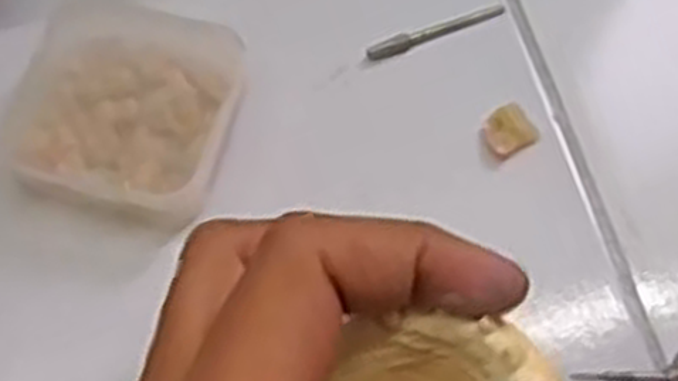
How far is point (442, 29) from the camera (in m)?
0.327
